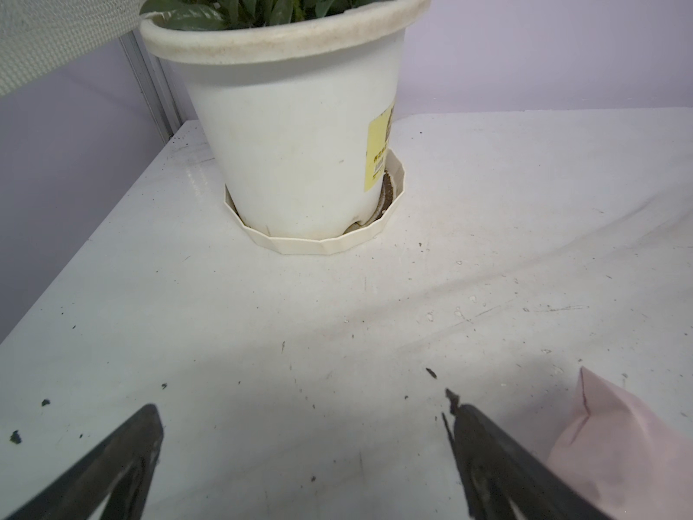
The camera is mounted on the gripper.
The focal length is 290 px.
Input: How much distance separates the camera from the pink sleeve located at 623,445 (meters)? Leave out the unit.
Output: 0.120
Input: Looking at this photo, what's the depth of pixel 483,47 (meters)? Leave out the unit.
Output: 0.359
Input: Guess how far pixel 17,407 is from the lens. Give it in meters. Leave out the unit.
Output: 0.154
